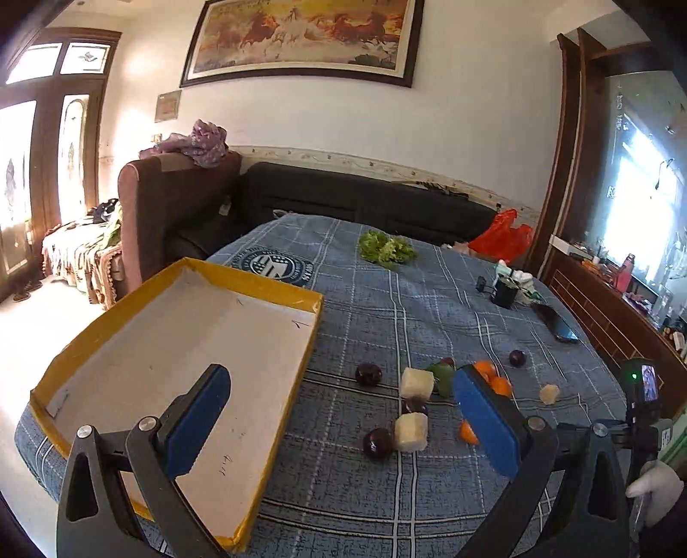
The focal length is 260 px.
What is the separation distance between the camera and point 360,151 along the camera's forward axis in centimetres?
163.4

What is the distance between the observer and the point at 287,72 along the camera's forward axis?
4.551 ft

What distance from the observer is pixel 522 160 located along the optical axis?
4.760ft

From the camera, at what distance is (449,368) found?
0.29 meters

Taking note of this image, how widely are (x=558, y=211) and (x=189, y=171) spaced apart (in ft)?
7.53

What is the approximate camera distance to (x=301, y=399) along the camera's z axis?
0.811ft

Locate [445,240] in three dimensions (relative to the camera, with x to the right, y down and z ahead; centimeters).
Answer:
(65.6, -30.4, 156.6)

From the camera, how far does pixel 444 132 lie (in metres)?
1.48

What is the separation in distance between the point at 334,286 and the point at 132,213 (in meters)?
1.18

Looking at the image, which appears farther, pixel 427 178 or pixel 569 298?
pixel 427 178

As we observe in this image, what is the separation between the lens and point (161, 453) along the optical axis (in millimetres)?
52

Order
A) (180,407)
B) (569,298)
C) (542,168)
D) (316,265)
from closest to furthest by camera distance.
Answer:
(180,407)
(316,265)
(569,298)
(542,168)

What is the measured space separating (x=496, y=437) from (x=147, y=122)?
2963mm

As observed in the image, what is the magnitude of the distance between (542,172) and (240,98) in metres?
2.39

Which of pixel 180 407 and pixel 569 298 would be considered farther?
pixel 569 298

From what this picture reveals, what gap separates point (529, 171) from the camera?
4.839 ft

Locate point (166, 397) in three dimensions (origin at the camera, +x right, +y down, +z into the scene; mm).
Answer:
(-168, 104, 195)

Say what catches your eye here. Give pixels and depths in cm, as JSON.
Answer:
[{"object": "green fruit", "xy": [444, 378], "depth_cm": 27.9}, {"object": "shallow yellow-edged box", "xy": [275, 295], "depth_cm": 36.2}]
